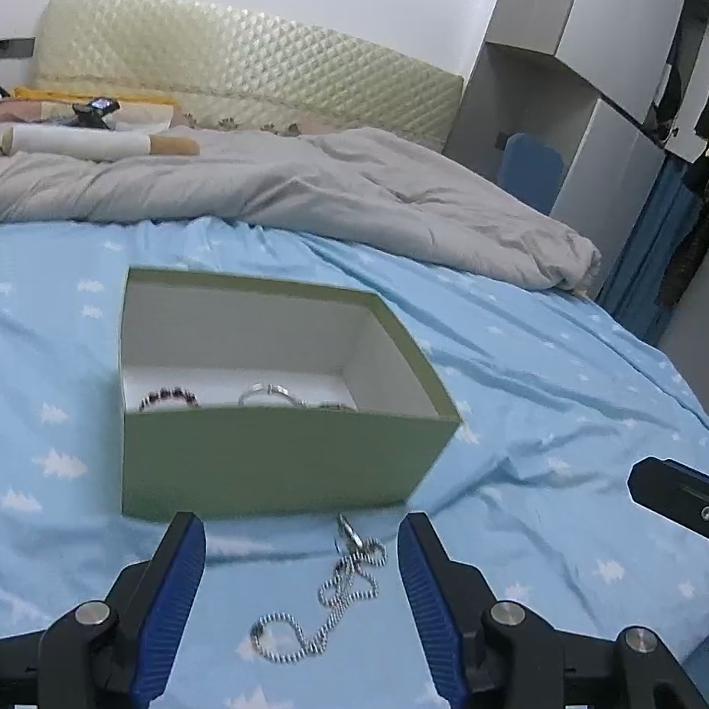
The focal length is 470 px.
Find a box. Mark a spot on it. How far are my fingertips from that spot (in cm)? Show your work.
Where the fingertips would meet: at (300, 523), depth: about 13.1 cm
Box: at (211, 336), depth: about 44.6 cm
Forward = object depth - fingertip depth = 44.6 - 13.1 = 31.5 cm
Right of the fingertips: about -8.6 cm
Down from the fingertips: about -9.6 cm
Total distance = sqrt(forward^2 + right^2 + down^2) = sqrt(31.5^2 + (-8.6)^2 + (-9.6)^2) = 34.0 cm
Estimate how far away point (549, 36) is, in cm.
125.2
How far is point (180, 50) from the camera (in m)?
1.362
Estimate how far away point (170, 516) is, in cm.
32.7
